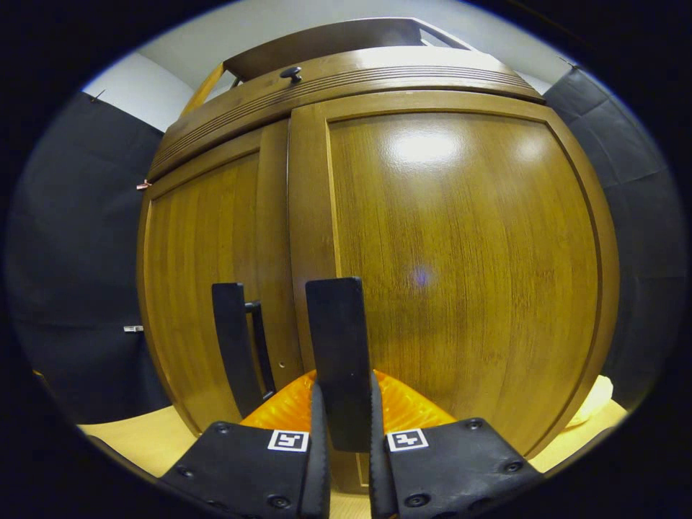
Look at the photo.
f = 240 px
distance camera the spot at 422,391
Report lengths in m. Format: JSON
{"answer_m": 0.131}
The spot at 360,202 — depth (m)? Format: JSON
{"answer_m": 0.153}
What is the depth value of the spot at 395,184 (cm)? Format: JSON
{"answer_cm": 14.7}
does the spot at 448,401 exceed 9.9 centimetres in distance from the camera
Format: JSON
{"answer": true}
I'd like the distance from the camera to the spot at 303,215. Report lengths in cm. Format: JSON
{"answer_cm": 16.2}
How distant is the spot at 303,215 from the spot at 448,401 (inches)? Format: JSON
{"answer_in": 7.4}
